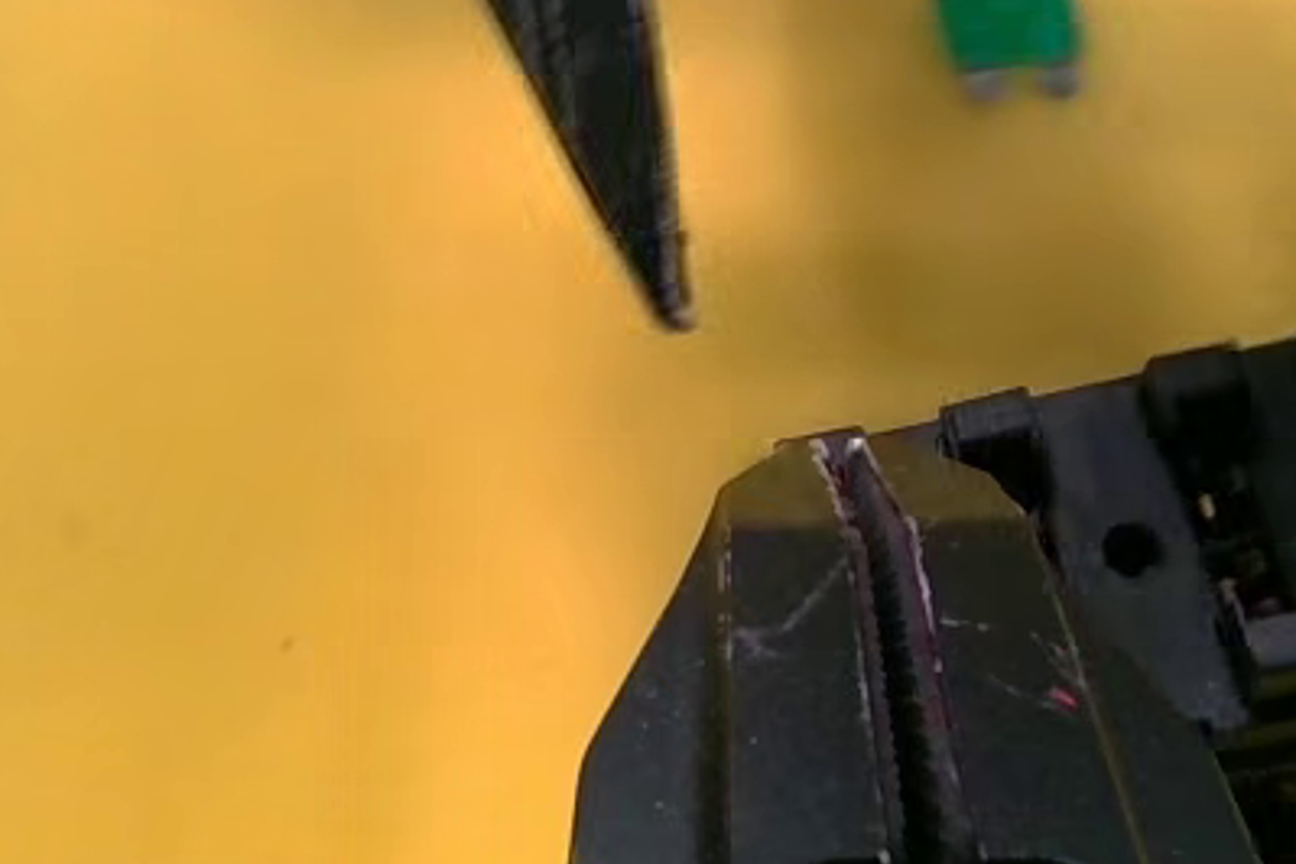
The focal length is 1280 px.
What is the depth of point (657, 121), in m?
0.11
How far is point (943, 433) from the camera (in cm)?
12.2
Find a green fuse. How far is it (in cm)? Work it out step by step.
Position in the image: (1008, 27)
Endpoints: (944, 38), (1080, 33)
Span in pixels = sqrt((1080 - 944)^2 + (38 - 33)^2) = 136 px
Actual span ≈ 1.7 cm
Depth = focal length * actual span / span in pixels = 1280 * 1.7 / 136 = 16.0 cm
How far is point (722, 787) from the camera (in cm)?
6.1
